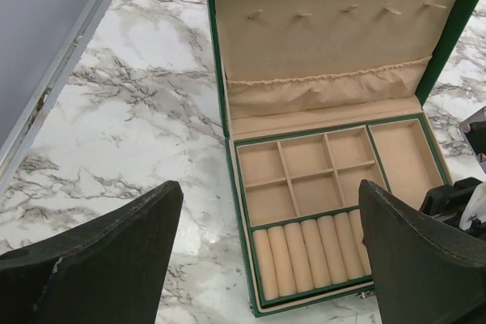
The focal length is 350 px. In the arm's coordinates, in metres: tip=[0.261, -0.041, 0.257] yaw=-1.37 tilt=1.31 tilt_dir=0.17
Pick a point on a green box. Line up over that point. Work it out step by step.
Green box: pixel (339, 27)
Spot straight below the gripper: (251, 252)
Offset right in the image ≈ 0.066 m
Offset up in the image ≈ 0.175 m
Image right, in the arm's axes = (cos(yaw), sin(yaw)) = (cos(-1.37), sin(-1.37)) = (0.199, -0.980)
Image up, in the arm's axes = (-sin(yaw), cos(yaw)) = (0.980, 0.199)
Move = offset right * image right + offset up * image up = 0.066 * (0.199, -0.980) + 0.175 * (0.980, 0.199) = (0.185, -0.030) m
Goal = tip + move = (0.261, -0.041) + (0.185, -0.030) = (0.446, -0.071) m
Length of the move = sqrt(0.185^2 + (-0.030)^2) = 0.187 m
Lined up before moving (within 0.02 m)? 0.187 >= 0.02, so no
